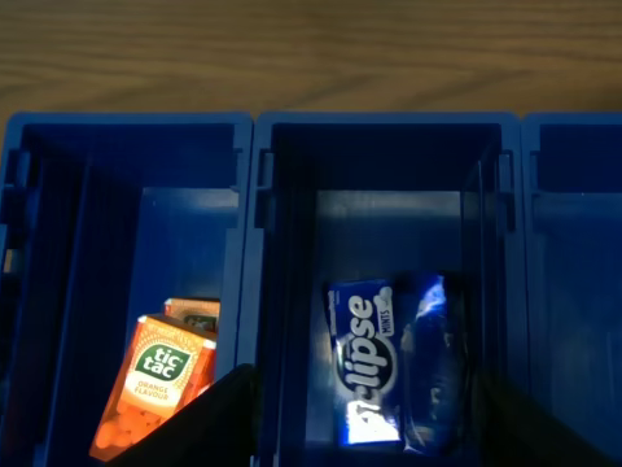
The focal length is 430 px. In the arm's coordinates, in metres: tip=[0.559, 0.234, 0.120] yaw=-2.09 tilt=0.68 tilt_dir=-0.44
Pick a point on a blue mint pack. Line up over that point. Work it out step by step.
Blue mint pack: pixel (388, 357)
Where the gripper would land: (387, 341)
Error right in the image ≈ 0.000 m
Error up in the image ≈ -0.007 m
Image right, in the arm's axes = (cos(yaw), sin(yaw)) = (cos(-2.09), sin(-2.09)) = (-0.496, -0.868)
Image up, in the arm's axes = (-sin(yaw), cos(yaw)) = (0.868, -0.496)
Move = error right × image right + error up × image up = 0.000 × (-0.496, -0.868) + (-0.007) × (0.868, -0.496) = (-0.006, 0.003) m
New position = tip + move = (0.559, 0.234) + (-0.006, 0.003) = (0.553, 0.237) m
Distance to move = √((-0.006)² + 0.003²) = 0.007 m
Lined up before moving (within 0.02 m)? 0.007 < 0.02, so yes
